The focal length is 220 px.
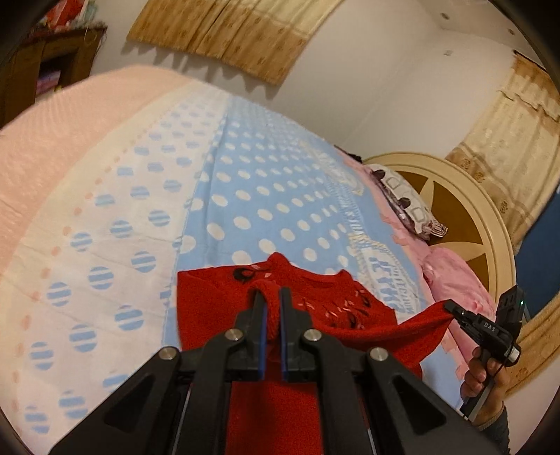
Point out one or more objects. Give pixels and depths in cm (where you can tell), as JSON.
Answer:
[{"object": "red sweater", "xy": [217, 298]}, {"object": "bedspread", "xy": [245, 182], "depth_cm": 42.4}]

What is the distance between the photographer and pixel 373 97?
1669 millimetres

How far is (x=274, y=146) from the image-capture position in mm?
643

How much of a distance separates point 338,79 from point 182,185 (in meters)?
2.03

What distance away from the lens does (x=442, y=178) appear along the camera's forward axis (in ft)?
3.47

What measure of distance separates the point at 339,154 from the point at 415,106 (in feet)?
3.61

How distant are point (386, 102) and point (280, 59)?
3.731 ft

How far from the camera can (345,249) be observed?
0.46m

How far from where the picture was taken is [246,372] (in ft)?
0.21

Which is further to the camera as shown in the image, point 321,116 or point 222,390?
point 321,116

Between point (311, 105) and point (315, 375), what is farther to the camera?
point (311, 105)

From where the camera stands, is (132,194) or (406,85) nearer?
(132,194)

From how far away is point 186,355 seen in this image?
6.8 cm

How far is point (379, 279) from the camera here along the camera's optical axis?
0.47m

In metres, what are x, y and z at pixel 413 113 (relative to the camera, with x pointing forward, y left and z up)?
(1.328, -1.222, 1.092)

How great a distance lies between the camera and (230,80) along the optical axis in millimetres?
1473

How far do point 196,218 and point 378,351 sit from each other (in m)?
0.28

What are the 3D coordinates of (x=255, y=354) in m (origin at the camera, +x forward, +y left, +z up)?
(0.071, 0.007, -0.043)
